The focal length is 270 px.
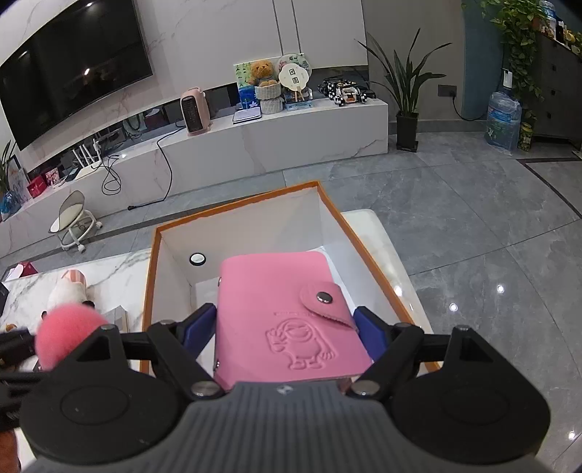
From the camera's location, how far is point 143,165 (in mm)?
1295

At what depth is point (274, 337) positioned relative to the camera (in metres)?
0.118

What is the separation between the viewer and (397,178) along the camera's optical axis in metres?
1.231

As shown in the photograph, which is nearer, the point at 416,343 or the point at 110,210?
the point at 416,343

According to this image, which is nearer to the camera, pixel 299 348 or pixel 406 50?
pixel 299 348

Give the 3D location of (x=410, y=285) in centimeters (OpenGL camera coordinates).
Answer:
(15.4, -5.0, -31.1)

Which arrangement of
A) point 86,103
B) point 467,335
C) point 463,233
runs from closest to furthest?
1. point 467,335
2. point 463,233
3. point 86,103

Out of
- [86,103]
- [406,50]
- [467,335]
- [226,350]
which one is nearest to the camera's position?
[467,335]

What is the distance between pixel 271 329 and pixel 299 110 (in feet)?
4.534

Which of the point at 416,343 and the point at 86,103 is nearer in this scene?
the point at 416,343

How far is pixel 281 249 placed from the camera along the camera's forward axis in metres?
0.385

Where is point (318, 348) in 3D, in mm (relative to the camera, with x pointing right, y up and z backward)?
(14, -46, -115)

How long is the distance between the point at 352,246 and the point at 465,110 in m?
2.012

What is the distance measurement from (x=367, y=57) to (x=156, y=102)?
1253mm

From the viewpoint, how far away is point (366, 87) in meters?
1.396

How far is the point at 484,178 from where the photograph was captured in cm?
114.9

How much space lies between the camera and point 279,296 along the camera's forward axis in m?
0.141

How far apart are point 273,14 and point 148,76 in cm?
73.9

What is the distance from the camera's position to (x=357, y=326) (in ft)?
0.429

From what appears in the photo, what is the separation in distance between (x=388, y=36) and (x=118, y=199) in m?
1.877

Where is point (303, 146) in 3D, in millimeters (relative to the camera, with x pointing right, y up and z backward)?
(89, 513, -1362)

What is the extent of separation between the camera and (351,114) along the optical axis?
4.143ft

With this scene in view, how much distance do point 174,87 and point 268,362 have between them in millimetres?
1621
